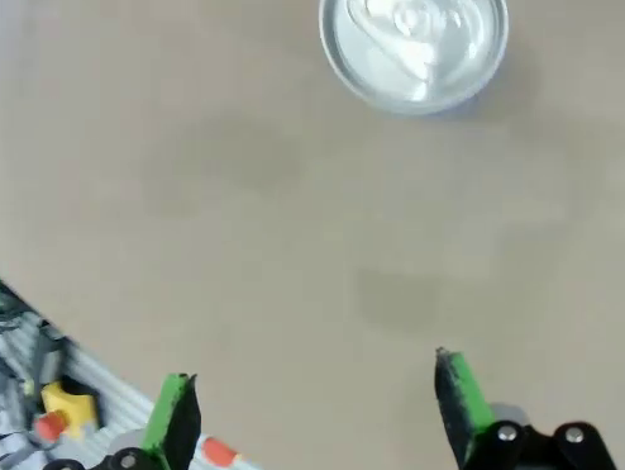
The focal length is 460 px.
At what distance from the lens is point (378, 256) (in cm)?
26.6

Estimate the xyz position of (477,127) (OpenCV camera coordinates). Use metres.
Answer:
(0.088, -0.058, 0.230)

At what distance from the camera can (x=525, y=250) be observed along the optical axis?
0.236m

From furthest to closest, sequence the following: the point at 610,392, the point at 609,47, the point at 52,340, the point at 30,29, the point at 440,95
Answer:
the point at 52,340 > the point at 30,29 > the point at 610,392 > the point at 609,47 > the point at 440,95

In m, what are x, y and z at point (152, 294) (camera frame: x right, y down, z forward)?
(-0.122, 0.044, 0.333)

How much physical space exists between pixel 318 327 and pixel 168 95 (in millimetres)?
183

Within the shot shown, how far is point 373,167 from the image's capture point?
255 mm

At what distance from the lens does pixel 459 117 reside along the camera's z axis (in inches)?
9.14

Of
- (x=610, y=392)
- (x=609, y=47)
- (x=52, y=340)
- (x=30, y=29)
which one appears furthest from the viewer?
(x=52, y=340)

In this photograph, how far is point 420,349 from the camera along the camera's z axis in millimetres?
270

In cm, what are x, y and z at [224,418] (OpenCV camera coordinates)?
(-7.1, 14.5, 34.0)

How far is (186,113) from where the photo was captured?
0.945 feet

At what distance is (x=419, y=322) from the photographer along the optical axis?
267mm

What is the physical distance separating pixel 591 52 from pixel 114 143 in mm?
317

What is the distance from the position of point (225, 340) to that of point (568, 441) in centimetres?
26.1

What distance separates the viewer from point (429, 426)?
0.280 metres

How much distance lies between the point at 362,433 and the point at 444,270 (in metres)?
0.132

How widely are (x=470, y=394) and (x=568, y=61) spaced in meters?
0.187

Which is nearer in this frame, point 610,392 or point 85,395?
point 610,392

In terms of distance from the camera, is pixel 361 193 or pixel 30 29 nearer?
pixel 361 193

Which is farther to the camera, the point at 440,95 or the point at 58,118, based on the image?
the point at 58,118

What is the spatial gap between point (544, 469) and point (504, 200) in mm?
170

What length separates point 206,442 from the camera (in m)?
0.407
